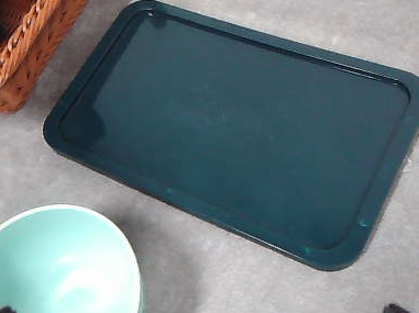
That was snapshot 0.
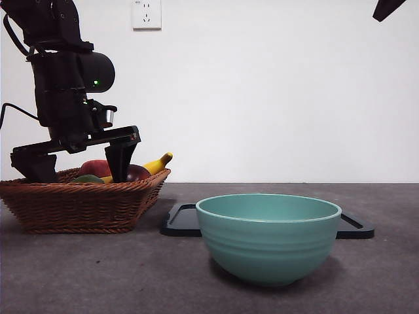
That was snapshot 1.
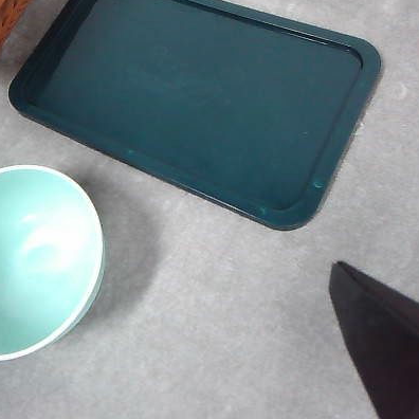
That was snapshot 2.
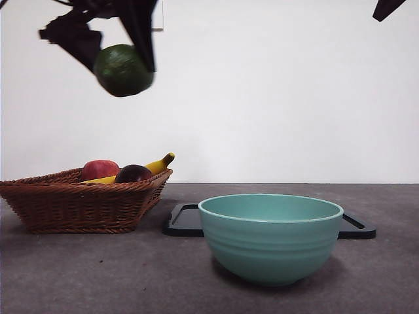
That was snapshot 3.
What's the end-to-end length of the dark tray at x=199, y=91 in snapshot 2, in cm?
27.0 centimetres
